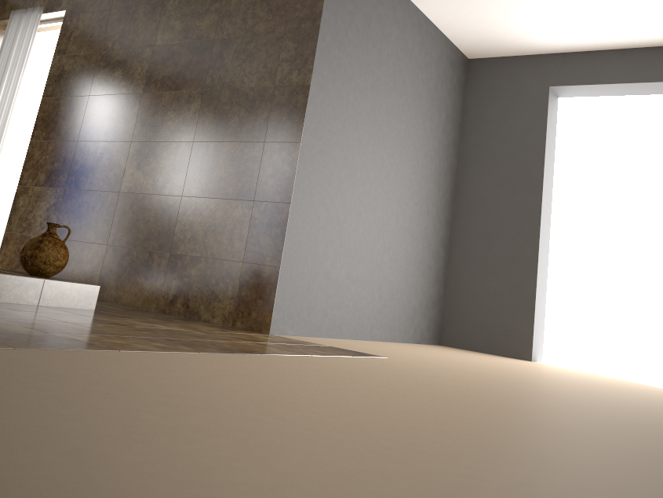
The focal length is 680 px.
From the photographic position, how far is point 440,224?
5.65 metres

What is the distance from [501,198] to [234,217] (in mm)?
2544

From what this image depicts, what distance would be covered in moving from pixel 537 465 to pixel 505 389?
143cm

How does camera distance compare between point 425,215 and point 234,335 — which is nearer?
point 234,335

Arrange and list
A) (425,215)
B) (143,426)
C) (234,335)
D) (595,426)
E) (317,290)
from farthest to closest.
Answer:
(425,215) > (317,290) > (234,335) > (595,426) > (143,426)

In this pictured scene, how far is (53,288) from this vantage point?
3373mm

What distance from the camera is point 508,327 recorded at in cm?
551

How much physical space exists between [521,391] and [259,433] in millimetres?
1752

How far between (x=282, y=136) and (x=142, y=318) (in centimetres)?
127

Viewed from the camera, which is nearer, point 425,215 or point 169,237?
point 169,237

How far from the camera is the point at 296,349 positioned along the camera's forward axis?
9.97ft

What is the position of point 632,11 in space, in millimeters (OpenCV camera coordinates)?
(2149, -1668, 4586)

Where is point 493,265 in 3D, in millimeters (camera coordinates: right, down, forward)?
(1311, 121, 5625)

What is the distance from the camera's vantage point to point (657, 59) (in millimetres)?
5105

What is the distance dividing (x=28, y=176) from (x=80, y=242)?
904mm

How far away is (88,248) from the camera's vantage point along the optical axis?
472cm

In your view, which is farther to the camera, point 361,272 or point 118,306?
point 361,272

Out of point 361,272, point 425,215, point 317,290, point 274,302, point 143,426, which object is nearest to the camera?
point 143,426

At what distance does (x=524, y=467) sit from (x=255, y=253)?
2817 mm

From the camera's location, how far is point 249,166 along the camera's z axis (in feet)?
13.4

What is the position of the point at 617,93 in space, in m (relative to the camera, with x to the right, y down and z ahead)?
(2.37, -1.27, 5.46)

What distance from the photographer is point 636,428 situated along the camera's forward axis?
6.92 feet

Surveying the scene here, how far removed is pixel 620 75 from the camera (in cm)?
524
